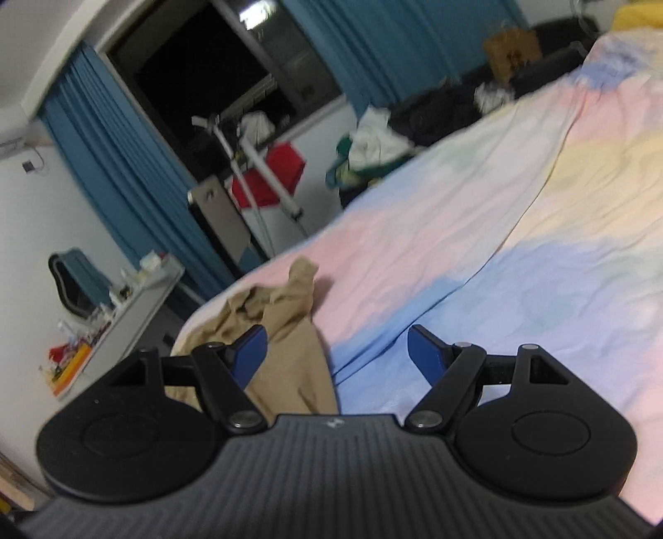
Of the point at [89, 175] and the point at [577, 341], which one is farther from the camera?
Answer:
point at [89, 175]
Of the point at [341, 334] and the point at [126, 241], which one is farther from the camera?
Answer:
point at [126, 241]
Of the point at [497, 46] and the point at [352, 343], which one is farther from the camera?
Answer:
point at [497, 46]
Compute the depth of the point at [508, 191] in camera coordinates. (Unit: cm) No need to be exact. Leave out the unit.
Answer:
42
